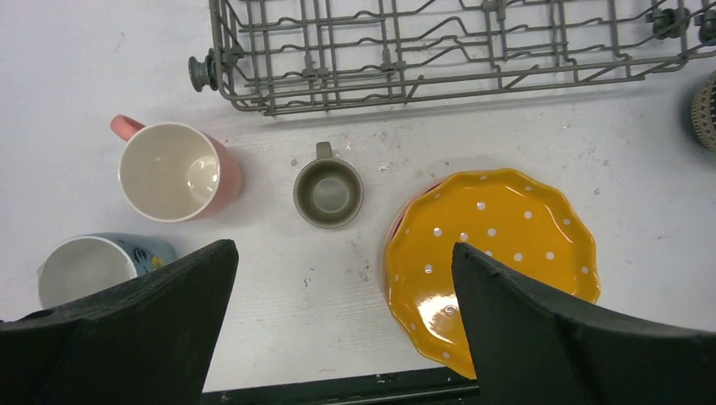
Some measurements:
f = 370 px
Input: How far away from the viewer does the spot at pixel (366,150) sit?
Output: 39.8 cm
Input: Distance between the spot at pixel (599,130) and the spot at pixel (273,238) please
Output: 38.2 cm
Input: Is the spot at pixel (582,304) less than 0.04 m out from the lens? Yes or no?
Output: no
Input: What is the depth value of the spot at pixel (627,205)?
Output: 40.6 cm
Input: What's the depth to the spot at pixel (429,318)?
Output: 35.3 cm
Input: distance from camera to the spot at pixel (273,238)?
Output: 39.6 cm
